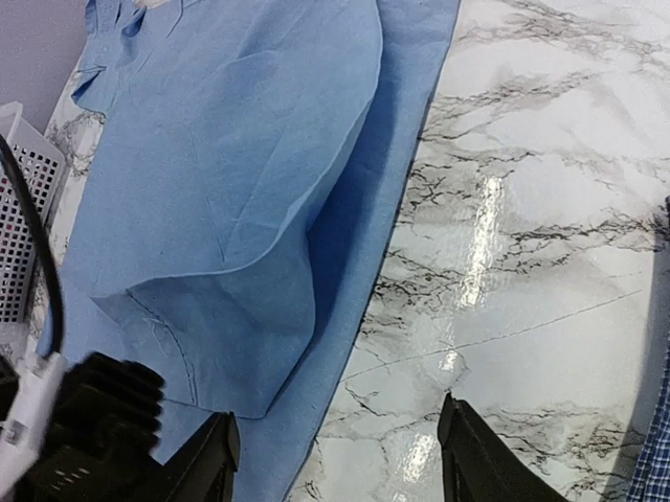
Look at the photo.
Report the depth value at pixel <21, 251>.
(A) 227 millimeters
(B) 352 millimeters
(B)
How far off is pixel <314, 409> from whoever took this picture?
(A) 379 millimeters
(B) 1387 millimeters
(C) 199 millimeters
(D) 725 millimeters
(C)
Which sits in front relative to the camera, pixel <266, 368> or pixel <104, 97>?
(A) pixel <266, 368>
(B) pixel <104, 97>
(A)
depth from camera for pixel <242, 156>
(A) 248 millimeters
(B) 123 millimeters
(A)
